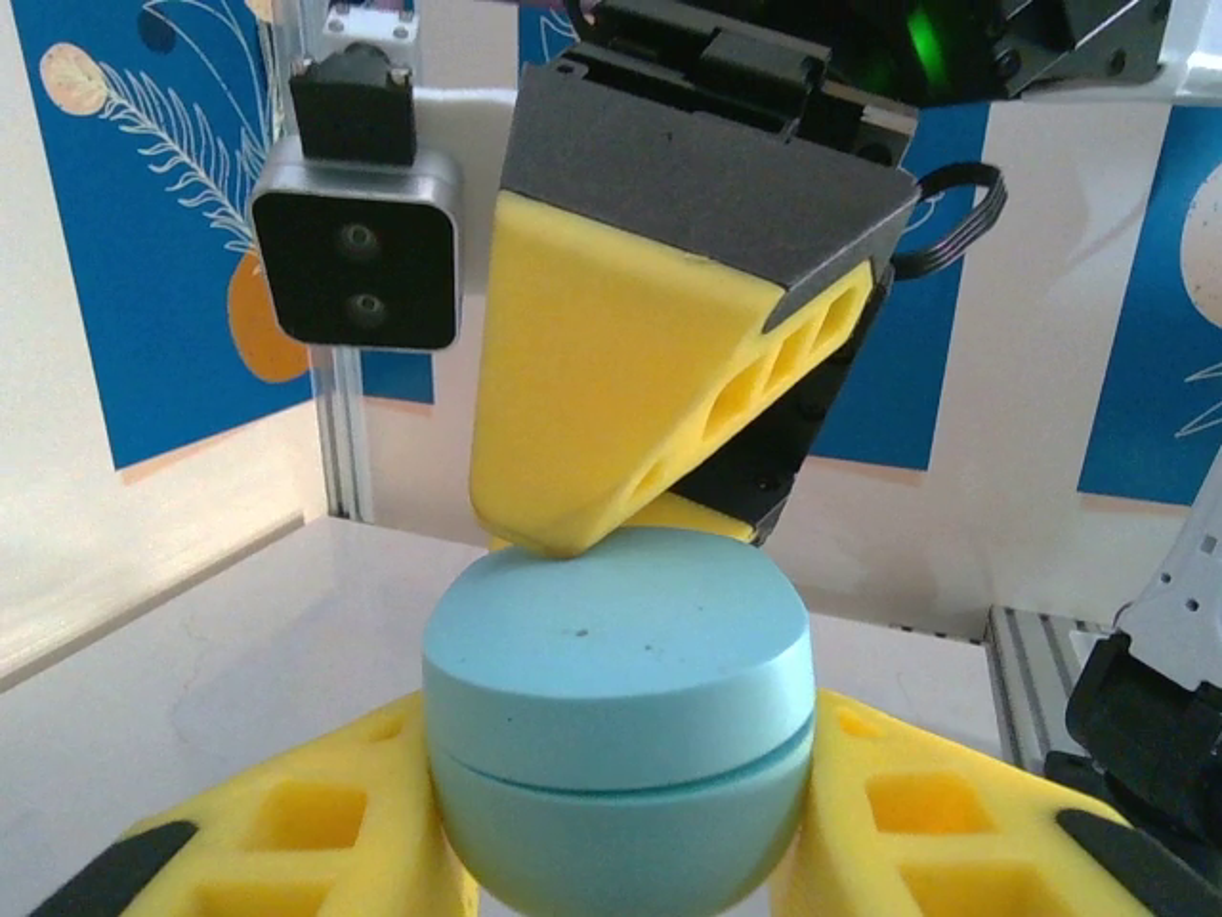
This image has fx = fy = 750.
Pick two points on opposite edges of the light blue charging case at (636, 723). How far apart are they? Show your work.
Real span: about 3.9 cm
Endpoints: (426, 723), (812, 723)
Span in the image = 812 - 426 = 386 px
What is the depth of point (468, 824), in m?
0.072
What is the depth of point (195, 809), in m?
0.069
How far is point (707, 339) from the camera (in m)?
0.079
